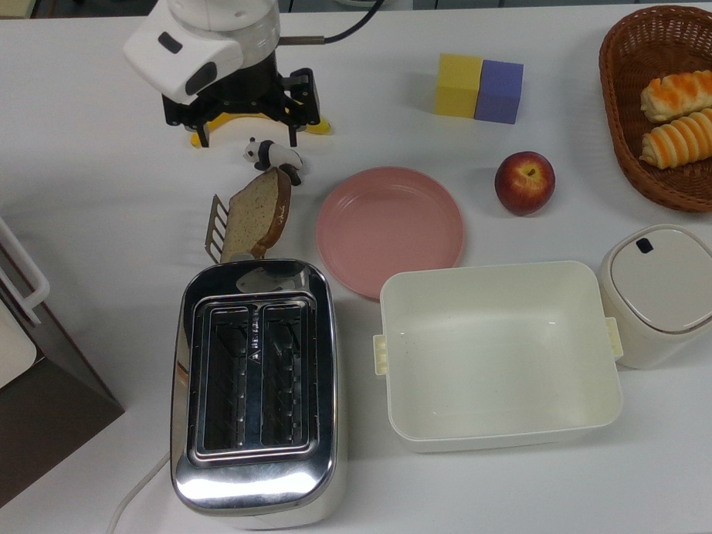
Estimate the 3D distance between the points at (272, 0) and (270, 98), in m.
0.131
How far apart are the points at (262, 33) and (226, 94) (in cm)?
8.3
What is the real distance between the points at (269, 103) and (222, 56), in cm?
12.6
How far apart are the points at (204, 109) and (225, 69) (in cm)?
12.6
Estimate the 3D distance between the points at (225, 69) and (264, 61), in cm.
4.6
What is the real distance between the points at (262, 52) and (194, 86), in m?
0.066
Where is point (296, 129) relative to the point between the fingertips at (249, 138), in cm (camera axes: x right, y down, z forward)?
5.5, -0.6, -2.0
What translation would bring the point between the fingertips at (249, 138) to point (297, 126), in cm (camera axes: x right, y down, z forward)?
5.8, -0.6, -3.5
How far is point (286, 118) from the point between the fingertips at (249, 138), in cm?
6.9
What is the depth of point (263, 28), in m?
0.558
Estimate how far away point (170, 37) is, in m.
0.545
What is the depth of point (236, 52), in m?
0.556
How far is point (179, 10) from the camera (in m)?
0.529
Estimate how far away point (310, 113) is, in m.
0.700
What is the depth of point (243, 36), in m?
0.548
